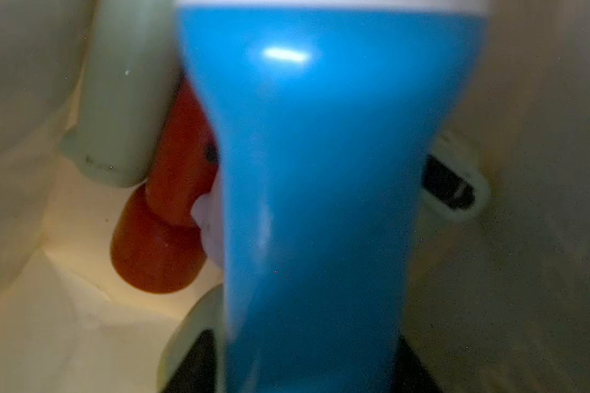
If y grows downward from the top of the photo, does the inner red flashlight at pixel (165,224) have a smaller y than the pale green flashlight at pixel (129,74)?
no
To reach the pale green flashlight at pixel (129,74) from the image centre, should the gripper move away from or towards the image's left edge?
towards
If the picture were flipped upside down, would the pale green flashlight at pixel (129,74) be above the inner red flashlight at pixel (165,224)?
no
